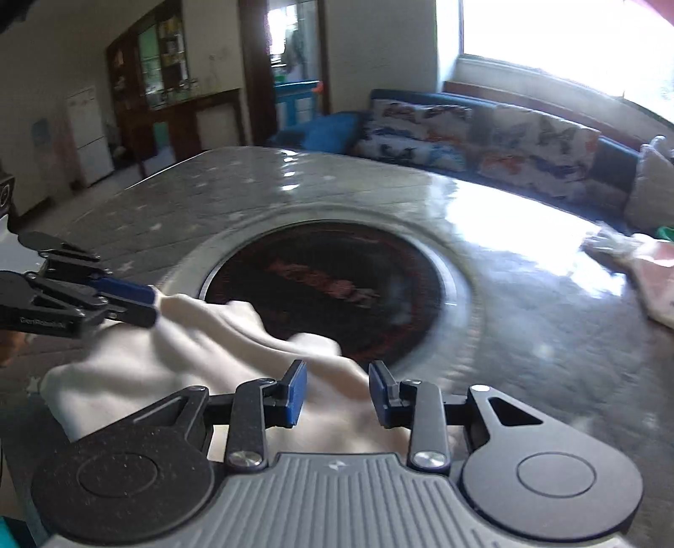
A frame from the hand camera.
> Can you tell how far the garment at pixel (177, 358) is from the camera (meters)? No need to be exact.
0.19 meters.
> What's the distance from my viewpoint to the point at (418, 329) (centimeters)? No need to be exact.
24 centimeters.
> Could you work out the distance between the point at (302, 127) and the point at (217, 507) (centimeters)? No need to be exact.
163 centimeters.
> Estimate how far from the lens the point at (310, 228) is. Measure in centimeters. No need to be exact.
36 centimeters.
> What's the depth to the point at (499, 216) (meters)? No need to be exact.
0.38 meters.
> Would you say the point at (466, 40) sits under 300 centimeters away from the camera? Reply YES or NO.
YES.
